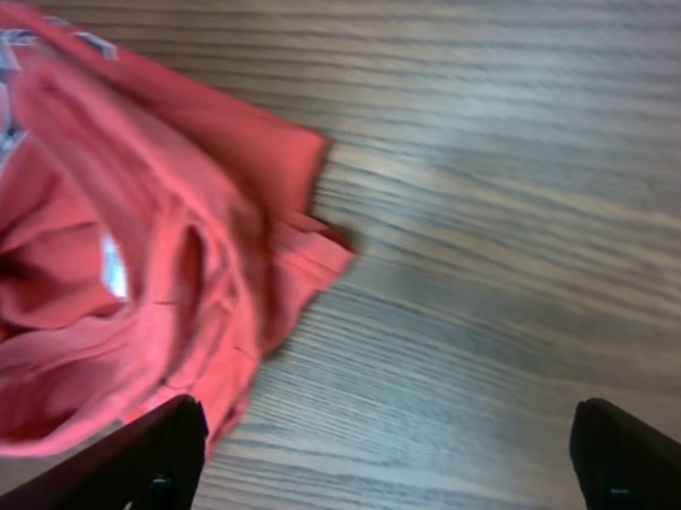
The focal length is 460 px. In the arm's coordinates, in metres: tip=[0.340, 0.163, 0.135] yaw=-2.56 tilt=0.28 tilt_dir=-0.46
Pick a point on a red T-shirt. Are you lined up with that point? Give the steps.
Red T-shirt: at (138, 257)
Going straight down, the gripper lands at: (430, 270)
Gap right in the image ≈ -0.124 m
Gap up in the image ≈ 0.013 m
Image right, in the arm's axes = (cos(yaw), sin(yaw)) = (cos(-2.56), sin(-2.56)) = (-0.836, -0.549)
Image up, in the arm's axes = (-sin(yaw), cos(yaw)) = (0.549, -0.836)
Move = gap right · image right + gap up · image up = -0.124 · (-0.836, -0.549) + 0.013 · (0.549, -0.836) = (0.111, 0.057) m
Goal = tip + move = (0.340, 0.163) + (0.111, 0.057) = (0.451, 0.220) m
Length of the move = √(0.111² + 0.057²) = 0.125 m
Lined up (within 0.02 m)? 0.125 ≥ 0.02, so no
